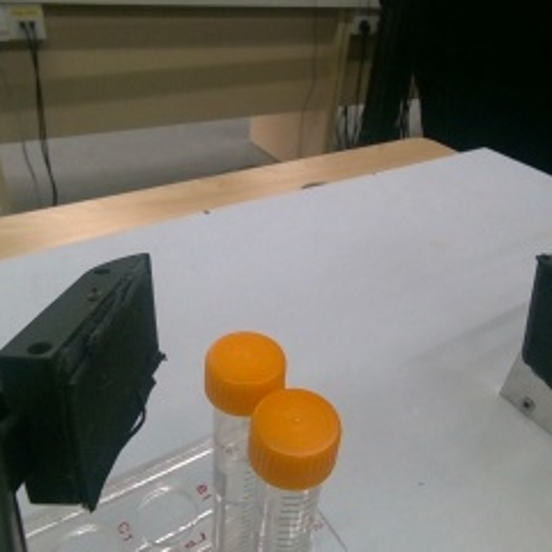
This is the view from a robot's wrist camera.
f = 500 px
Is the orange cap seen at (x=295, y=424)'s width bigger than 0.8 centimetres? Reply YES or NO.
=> YES.
